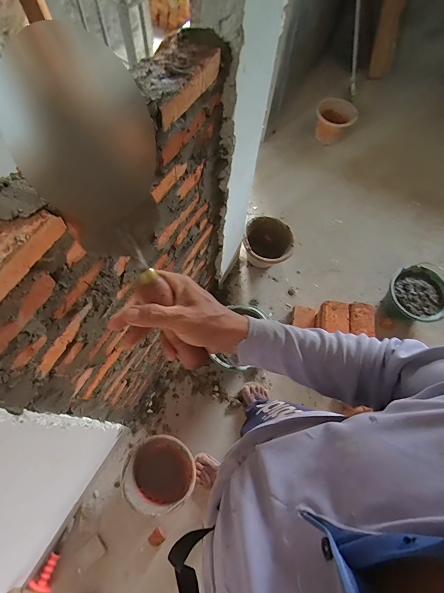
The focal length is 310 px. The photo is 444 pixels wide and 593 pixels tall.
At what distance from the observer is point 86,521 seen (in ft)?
3.650

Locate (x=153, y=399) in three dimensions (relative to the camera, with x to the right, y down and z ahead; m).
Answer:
(-0.286, 0.430, 1.314)

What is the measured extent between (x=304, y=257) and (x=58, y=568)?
1.572m

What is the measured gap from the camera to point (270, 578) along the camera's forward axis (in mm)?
211

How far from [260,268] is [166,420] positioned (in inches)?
31.92

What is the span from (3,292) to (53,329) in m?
0.155

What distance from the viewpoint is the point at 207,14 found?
541mm

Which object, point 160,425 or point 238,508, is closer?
point 238,508

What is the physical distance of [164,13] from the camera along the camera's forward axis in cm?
207.5

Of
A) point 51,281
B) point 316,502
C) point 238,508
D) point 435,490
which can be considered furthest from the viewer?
point 51,281

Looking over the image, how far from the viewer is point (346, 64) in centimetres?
162.6

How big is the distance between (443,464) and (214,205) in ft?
2.773

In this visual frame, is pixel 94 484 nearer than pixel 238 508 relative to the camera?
No

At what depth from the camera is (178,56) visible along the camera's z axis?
0.523 meters

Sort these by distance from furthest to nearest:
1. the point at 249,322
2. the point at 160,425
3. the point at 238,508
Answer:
the point at 160,425 → the point at 249,322 → the point at 238,508

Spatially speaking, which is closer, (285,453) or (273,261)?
(285,453)

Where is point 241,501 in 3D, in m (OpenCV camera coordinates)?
(0.018, 0.192, 0.295)

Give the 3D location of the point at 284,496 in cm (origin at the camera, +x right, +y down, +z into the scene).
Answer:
(5.4, 17.1, 26.9)

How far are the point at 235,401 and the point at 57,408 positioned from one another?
0.785 m

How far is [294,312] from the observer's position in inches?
56.33

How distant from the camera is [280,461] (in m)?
0.306

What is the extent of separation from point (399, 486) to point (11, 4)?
4.494 feet

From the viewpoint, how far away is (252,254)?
1422 mm
